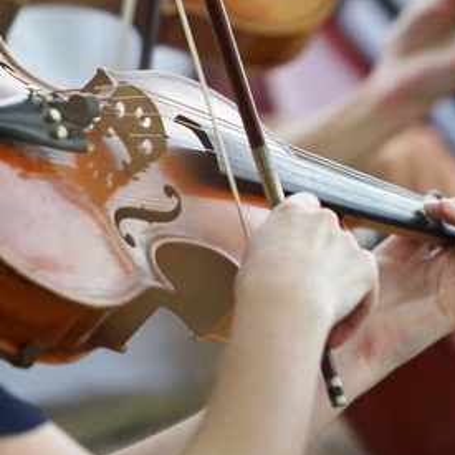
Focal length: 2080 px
the violin f-hole at <148, 215> depth from viewpoint: 1.36 m
3D dist the violin f-hole at <148, 215> to the violin string at <273, 144>: 0.15 m
